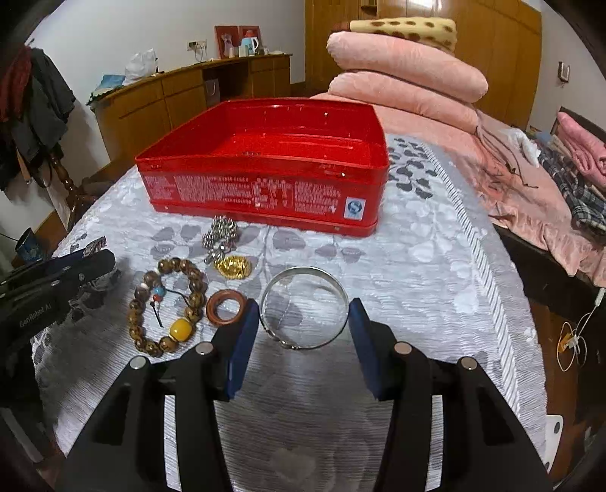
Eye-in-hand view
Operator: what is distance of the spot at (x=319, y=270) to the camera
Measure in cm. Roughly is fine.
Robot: 16
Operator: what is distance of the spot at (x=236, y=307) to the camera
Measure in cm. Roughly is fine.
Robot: 15
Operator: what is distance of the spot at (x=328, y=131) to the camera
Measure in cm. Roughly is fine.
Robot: 34
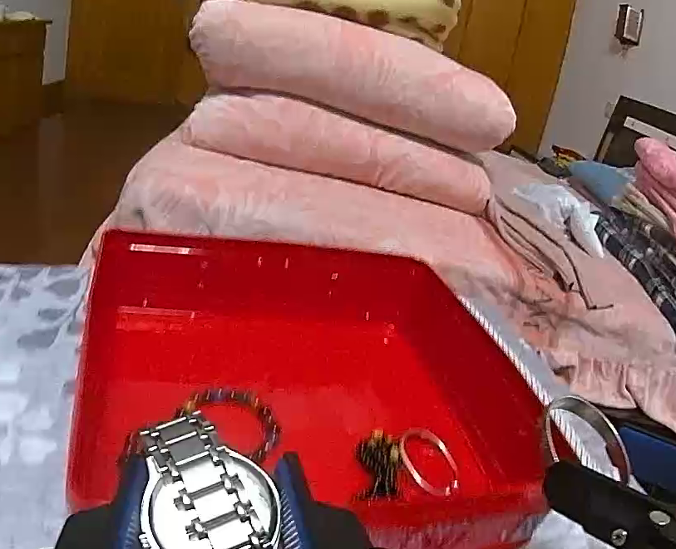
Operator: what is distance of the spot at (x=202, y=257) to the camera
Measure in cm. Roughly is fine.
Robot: 35
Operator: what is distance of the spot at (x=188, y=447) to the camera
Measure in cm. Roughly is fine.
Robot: 11
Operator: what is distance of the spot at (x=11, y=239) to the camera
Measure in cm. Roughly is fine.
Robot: 131
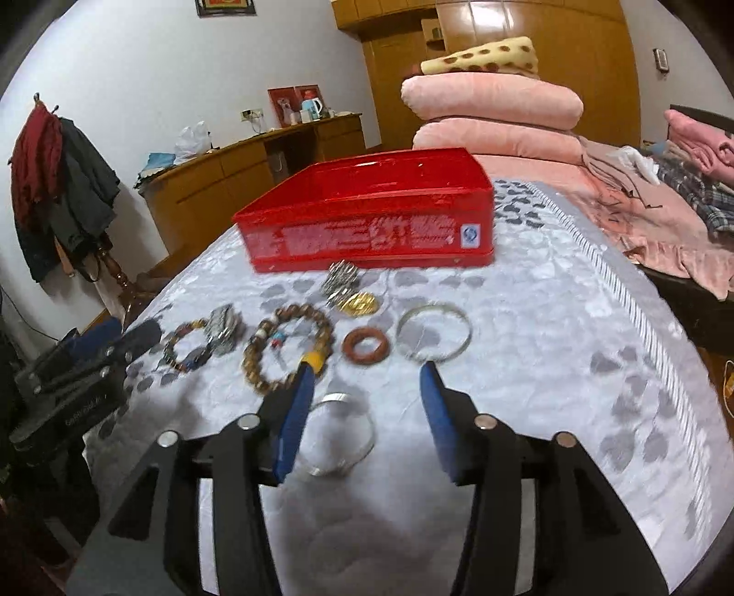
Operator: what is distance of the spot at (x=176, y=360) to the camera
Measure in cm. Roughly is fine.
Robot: 19
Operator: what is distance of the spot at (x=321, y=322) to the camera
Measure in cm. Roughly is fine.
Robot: 19
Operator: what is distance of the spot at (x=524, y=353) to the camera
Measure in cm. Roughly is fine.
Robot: 15
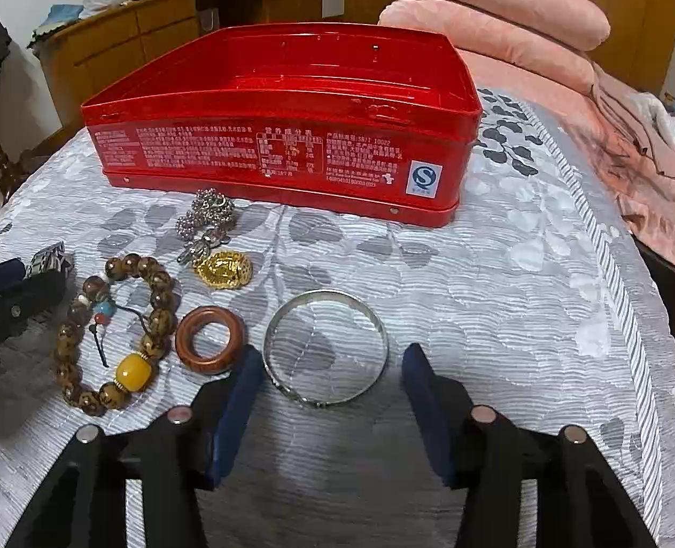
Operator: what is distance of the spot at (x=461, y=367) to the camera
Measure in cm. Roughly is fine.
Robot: 12
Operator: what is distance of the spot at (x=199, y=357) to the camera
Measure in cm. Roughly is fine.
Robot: 12
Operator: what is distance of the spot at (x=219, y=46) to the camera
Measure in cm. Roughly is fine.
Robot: 28
